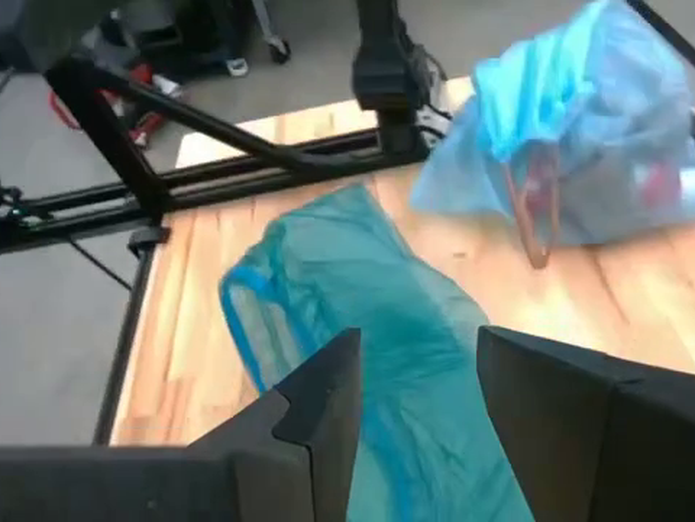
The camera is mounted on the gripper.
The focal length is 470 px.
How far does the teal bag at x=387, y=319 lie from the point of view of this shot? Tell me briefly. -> 42 centimetres.
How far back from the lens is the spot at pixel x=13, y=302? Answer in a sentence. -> The spot at pixel x=13, y=302 sits about 176 centimetres away.
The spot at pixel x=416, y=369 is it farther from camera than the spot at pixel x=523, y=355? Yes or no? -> Yes
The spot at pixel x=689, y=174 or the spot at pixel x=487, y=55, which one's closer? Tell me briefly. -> Closer: the spot at pixel x=689, y=174
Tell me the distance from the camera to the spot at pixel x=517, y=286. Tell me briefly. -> Around 50 centimetres.
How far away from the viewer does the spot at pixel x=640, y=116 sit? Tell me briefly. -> 47 centimetres or so.
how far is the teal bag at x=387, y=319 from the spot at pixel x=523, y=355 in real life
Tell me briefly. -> Looks like 34 centimetres.
